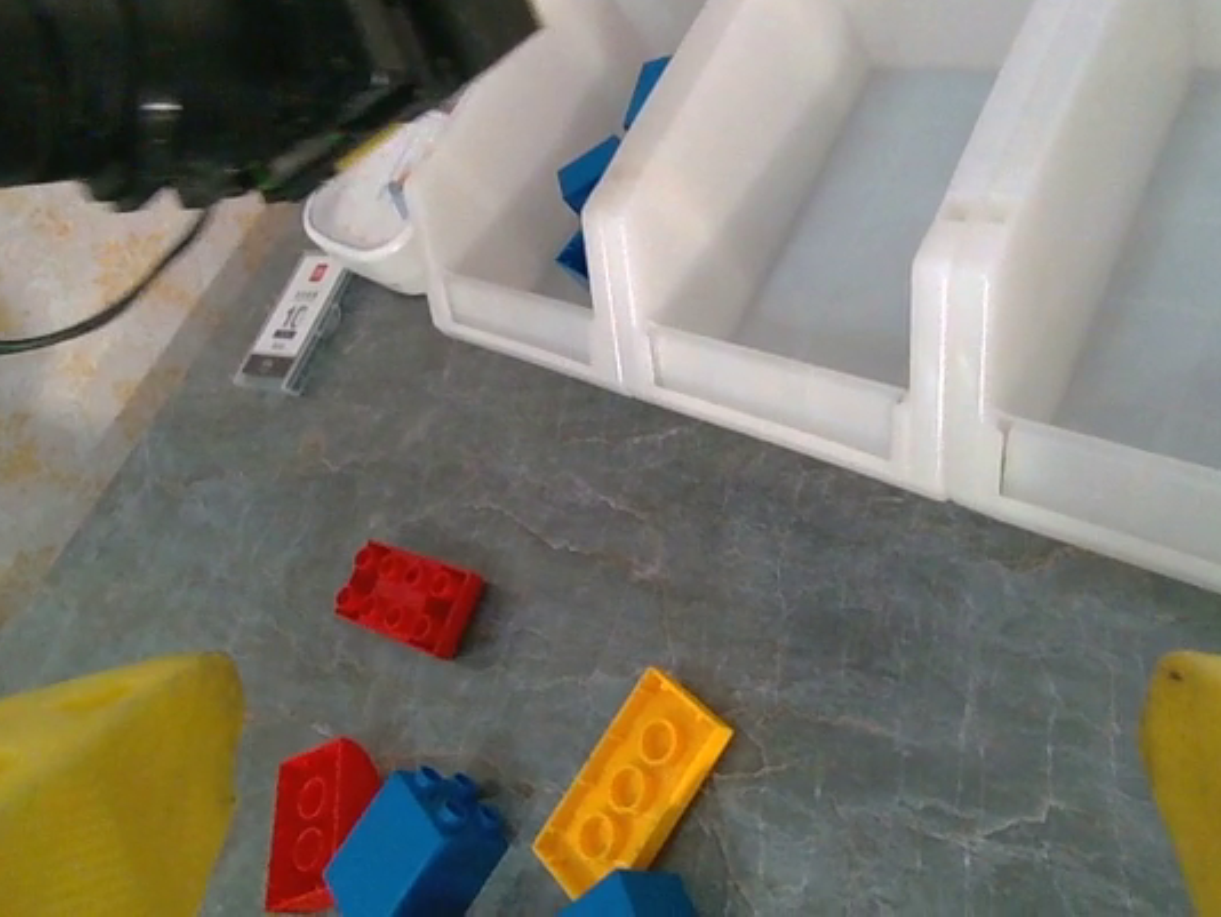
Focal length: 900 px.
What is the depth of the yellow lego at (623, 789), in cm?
27.5
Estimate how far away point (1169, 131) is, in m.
0.284
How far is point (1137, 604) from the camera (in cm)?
22.8
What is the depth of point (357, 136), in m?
0.237
